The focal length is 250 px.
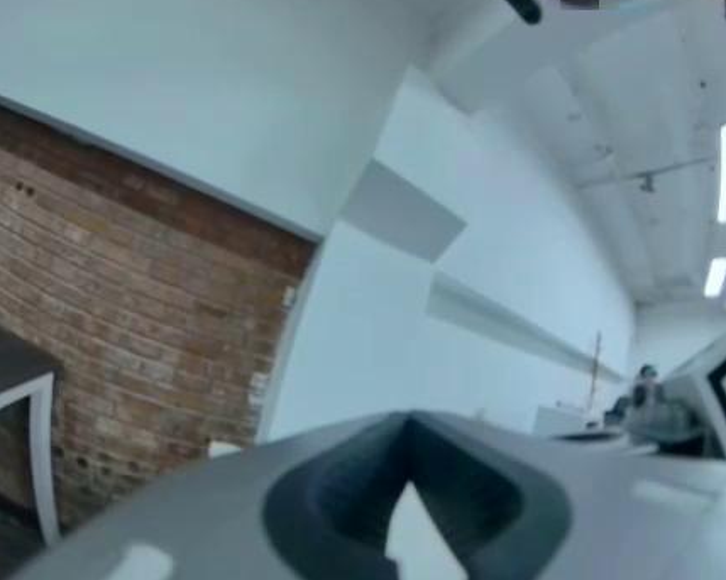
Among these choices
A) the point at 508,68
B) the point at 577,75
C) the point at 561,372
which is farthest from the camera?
the point at 561,372

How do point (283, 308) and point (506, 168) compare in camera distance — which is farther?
point (506, 168)

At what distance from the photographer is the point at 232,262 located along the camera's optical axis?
2.574 ft

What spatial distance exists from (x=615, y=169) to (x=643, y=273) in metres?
2.484

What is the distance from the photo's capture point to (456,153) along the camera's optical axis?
0.795m

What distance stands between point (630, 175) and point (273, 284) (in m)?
2.973

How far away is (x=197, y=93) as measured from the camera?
2.030ft

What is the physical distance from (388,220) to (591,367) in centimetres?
287.7

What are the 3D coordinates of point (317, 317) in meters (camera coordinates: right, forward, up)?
(-0.127, 0.711, -0.075)

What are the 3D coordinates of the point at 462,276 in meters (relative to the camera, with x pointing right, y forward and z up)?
(0.419, 1.022, 0.058)

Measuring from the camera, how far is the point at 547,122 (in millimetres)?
1487

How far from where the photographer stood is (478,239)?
3.587 feet

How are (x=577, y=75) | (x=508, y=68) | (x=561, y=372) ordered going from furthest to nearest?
(x=561, y=372) → (x=577, y=75) → (x=508, y=68)

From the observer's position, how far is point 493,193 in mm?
1194

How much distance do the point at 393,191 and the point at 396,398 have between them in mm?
647

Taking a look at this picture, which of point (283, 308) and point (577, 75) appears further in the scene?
point (577, 75)

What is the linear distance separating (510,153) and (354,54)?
1098 mm

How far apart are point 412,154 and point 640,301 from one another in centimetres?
580.0

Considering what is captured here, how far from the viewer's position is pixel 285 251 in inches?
33.75

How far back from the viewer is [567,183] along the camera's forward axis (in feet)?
5.912

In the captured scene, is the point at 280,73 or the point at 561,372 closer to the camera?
the point at 280,73

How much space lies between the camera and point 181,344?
705 mm

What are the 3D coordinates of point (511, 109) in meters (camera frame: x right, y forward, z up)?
(1.054, 1.453, 1.361)
